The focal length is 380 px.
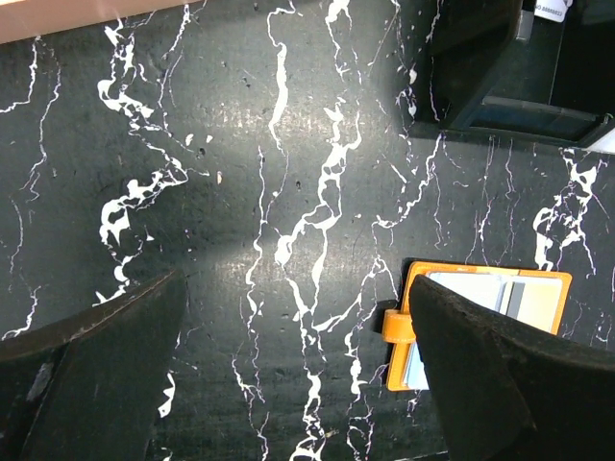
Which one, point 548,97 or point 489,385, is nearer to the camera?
point 489,385

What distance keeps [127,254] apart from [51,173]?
0.061m

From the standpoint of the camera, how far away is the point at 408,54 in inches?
9.86

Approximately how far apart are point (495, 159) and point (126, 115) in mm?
257

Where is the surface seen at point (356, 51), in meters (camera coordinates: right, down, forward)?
(0.036, -0.117, 0.242)

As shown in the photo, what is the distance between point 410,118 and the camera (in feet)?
0.851

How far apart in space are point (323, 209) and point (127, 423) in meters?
0.180

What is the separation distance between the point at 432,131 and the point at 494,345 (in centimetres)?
21.2

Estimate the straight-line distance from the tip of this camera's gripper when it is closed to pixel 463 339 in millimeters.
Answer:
68

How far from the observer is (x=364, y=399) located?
29.2 cm

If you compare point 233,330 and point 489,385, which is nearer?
point 489,385

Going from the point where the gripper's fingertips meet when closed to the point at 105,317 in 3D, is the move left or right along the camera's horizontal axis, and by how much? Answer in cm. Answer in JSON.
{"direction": "left", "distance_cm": 4.8}

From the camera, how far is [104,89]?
0.688ft

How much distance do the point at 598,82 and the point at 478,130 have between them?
0.097m

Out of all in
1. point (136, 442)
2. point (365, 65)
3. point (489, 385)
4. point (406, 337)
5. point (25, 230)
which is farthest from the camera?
point (406, 337)

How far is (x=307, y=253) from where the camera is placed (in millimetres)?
258

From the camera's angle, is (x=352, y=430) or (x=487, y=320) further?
(x=352, y=430)

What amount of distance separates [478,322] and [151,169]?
7.70 inches

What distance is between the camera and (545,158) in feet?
0.966

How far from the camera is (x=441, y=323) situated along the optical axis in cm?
11.4

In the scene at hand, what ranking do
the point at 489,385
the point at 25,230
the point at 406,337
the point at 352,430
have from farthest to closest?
the point at 352,430, the point at 406,337, the point at 25,230, the point at 489,385

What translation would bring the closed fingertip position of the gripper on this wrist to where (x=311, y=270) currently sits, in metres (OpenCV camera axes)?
(0.010, 0.007, 0.112)

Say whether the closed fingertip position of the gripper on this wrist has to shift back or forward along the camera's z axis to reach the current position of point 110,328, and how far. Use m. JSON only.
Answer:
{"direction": "back", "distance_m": 0.058}

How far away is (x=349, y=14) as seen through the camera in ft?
0.775

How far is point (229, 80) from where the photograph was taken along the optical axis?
0.739 feet

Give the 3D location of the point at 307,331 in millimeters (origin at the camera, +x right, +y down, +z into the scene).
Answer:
(5, 70, 269)

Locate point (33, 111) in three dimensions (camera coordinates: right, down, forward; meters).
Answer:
(-0.146, -0.066, 0.203)
